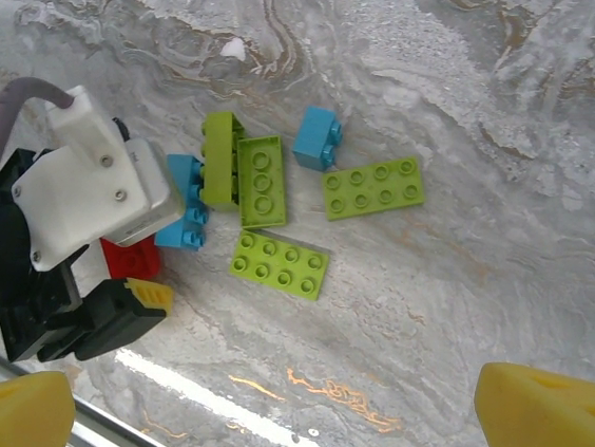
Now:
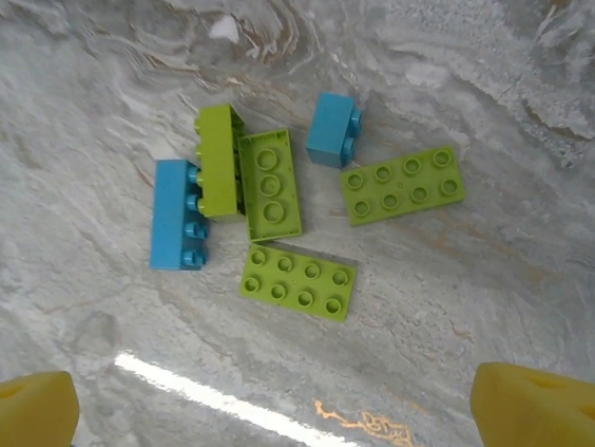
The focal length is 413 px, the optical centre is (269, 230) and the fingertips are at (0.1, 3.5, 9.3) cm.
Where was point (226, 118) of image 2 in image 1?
[228, 123]
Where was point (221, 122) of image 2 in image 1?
[223, 126]
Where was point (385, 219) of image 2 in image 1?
[357, 216]
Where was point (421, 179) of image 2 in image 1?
[388, 183]
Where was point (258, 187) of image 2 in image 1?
[252, 183]
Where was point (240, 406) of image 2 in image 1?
[222, 370]
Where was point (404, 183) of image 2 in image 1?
[374, 186]
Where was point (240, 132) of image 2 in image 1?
[239, 136]
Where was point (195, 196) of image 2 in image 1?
[197, 186]
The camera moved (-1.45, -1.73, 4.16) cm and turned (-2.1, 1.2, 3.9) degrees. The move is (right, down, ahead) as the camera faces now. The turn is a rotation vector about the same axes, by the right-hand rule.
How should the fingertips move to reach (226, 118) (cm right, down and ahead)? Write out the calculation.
In image 1: (228, 123)
Lens distortion: small
Without the rotation = (228, 123) rotated by (2.1, -1.2, -3.9) degrees = (211, 110)
Parallax in x = 211 - 226 = -15 px
Pixels from centre = 211 - 269 = -58 px
Depth = (focal length * move right - pixels from centre * move ahead) / parallax = (413 * (-1.45) - (-58) * 4.16) / (-15) = (-598.85 - (-241.28)) / (-15) = -357.57 / (-15) = 23.8 cm
Right of the camera = (x - centre x) * depth / focal length = (226 - 269) * 23.8 / 413 = -2.5 cm
Down from the camera = (y - centre y) * depth / focal length = (118 - 230) * 23.8 / 413 = -6.5 cm
Offset = (right, down, depth) - fingertips = (-2.5, -6.5, 23.8) - (0.1, 3.5, 9.3) = (-2.6, -10.0, 14.5) cm
Would the fingertips close on that exact spot? no
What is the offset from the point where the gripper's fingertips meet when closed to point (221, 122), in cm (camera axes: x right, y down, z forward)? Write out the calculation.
In image 1: (223, 126)
Lens distortion: small
Without the rotation = (223, 126) rotated by (2.1, -1.2, -3.9) degrees = (206, 113)
Parallax in x = 206 - 221 = -15 px
Pixels from centre = 206 - 269 = -63 px
Depth = (focal length * move right - pixels from centre * move ahead) / parallax = (413 * (-1.45) - (-63) * 4.16) / (-15) = (-598.85 - (-262.08)) / (-15) = -336.77 / (-15) = 22.5 cm
Right of the camera = (x - centre x) * depth / focal length = (221 - 269) * 22.5 / 413 = -2.6 cm
Down from the camera = (y - centre y) * depth / focal length = (122 - 230) * 22.5 / 413 = -5.9 cm
Offset = (right, down, depth) - fingertips = (-2.6, -5.9, 22.5) - (0.1, 3.5, 9.3) = (-2.7, -9.4, 13.2) cm
Would the fingertips close on that exact spot? no
